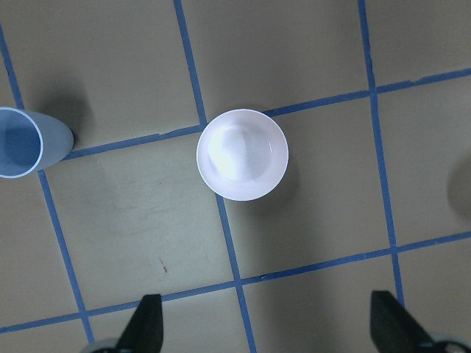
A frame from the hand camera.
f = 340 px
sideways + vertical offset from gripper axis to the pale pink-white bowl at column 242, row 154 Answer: left: 8 millimetres, up: 54 millimetres
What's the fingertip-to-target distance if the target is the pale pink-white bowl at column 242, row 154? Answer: 338 millimetres
